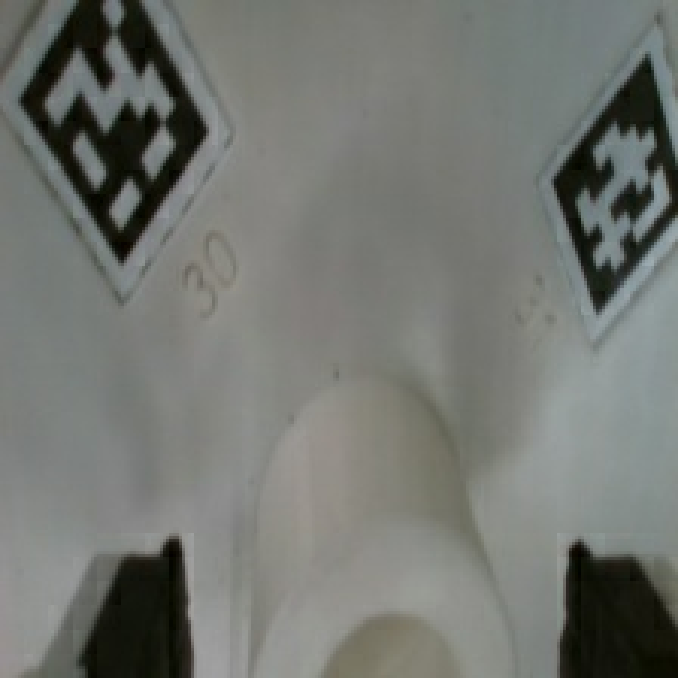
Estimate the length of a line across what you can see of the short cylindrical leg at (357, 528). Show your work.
Actual span ≈ 3.7 cm
Edges: (258, 528), (473, 528)
Span in the image = 473 - 258 = 215 px
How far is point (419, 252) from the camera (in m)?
0.087
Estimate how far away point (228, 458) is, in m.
0.092
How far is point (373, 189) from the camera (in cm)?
8.4
